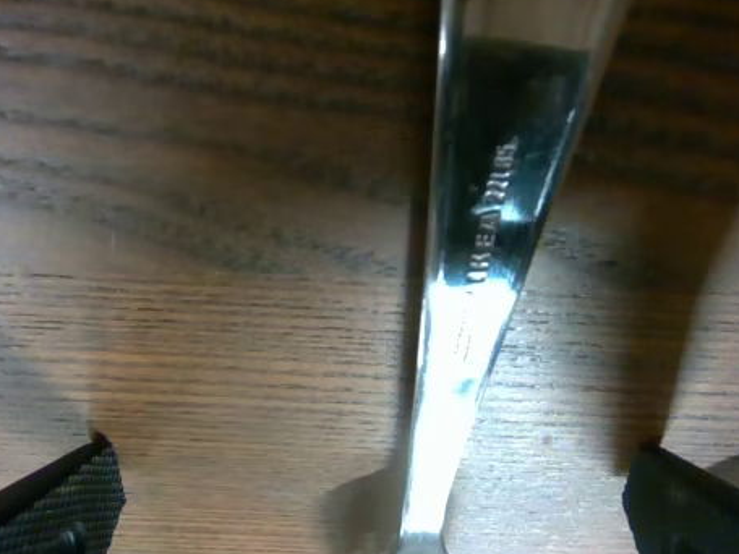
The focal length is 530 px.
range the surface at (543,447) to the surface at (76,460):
7.9 centimetres
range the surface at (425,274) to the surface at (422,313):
0.7 centimetres
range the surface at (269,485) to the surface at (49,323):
5.1 centimetres
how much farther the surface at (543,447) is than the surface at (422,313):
2.1 centimetres
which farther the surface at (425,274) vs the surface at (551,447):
The surface at (551,447)
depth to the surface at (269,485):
10.3 centimetres
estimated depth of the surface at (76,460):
8.4 centimetres
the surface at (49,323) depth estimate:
7.6 centimetres
